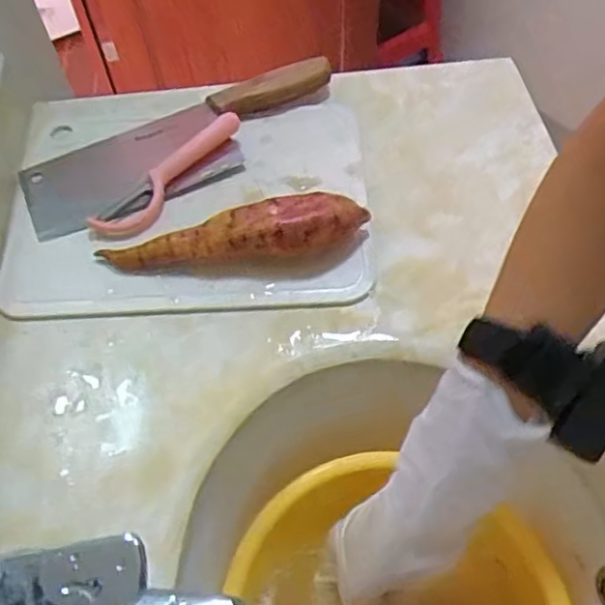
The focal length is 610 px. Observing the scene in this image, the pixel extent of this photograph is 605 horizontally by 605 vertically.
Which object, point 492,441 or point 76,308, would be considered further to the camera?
point 76,308

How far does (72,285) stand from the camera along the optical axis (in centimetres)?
46.9

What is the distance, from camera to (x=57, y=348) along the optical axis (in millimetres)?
445

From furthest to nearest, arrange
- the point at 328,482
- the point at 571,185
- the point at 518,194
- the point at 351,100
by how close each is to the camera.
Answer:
1. the point at 351,100
2. the point at 518,194
3. the point at 328,482
4. the point at 571,185

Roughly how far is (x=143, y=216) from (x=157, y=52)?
101.3 cm

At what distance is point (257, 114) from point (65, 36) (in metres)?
1.496

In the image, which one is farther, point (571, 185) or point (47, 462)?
point (47, 462)

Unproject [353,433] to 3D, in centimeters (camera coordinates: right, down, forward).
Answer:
(3.9, 10.0, 46.5)

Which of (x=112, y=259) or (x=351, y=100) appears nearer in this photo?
(x=112, y=259)

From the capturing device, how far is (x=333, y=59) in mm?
1636

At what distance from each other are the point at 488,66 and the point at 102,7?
0.955m

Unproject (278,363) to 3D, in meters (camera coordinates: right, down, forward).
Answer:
(-0.017, 0.044, 0.434)

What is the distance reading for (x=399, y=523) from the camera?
0.340 meters

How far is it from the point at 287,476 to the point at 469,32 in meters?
1.411

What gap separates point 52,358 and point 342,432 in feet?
0.721

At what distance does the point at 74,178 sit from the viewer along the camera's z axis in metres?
0.530

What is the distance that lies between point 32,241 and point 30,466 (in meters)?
0.182

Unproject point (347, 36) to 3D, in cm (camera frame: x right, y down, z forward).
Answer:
(11.3, -67.1, 154.2)

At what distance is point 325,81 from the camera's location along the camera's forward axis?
1.886 ft

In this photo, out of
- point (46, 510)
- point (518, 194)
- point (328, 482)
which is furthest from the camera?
point (518, 194)

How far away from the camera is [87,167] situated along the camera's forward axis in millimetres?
531

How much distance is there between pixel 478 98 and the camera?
0.581 metres

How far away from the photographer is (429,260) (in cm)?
47.5
